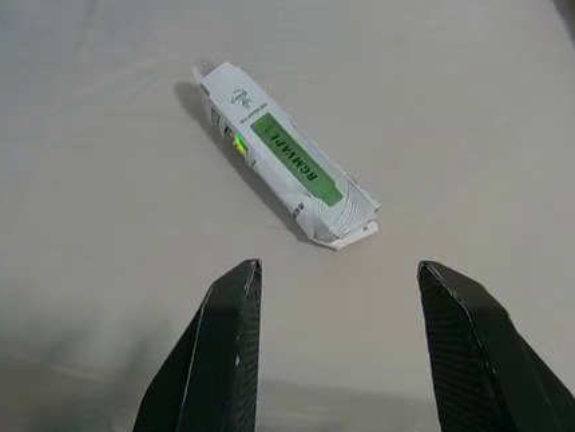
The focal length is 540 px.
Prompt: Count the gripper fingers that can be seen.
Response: There are two gripper fingers.

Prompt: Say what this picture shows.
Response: A slim, slightly crumpled white box with a green panel lies on a pale surface, with two dark gripper fingers at the bottom of the view.

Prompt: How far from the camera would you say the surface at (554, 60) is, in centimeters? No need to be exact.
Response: 43 cm

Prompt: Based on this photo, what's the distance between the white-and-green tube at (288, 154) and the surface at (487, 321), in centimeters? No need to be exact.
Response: 26 cm

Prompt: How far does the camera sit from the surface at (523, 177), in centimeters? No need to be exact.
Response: 38 cm

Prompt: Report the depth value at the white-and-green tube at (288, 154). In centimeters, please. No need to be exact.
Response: 34 cm

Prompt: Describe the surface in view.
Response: It is a plain, pale grey or off-white surface that looks smooth.

